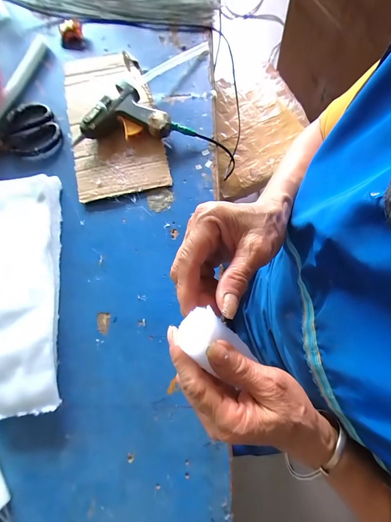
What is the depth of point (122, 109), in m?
0.372
